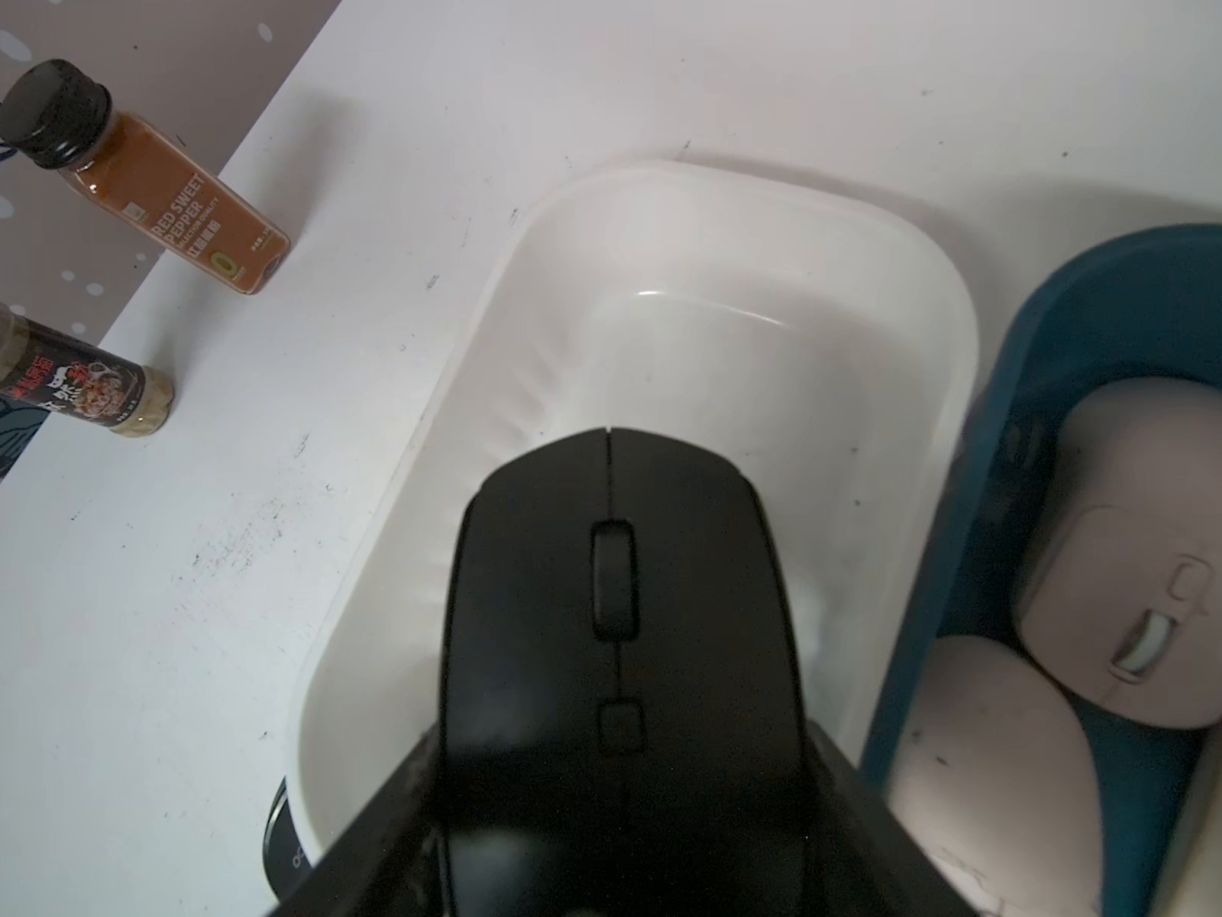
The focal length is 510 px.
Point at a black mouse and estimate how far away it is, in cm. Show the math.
Position in the image: (622, 788)
Edge pixels: (441, 673), (797, 673)
Span in pixels = 797 - 441 = 356 px
Real span ≈ 5.5 cm
Depth = focal length * real span / span in pixels = 510 * 5.5 / 356 = 7.9 cm
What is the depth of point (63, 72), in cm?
21.9
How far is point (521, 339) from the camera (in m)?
0.213
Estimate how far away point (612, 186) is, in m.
0.200
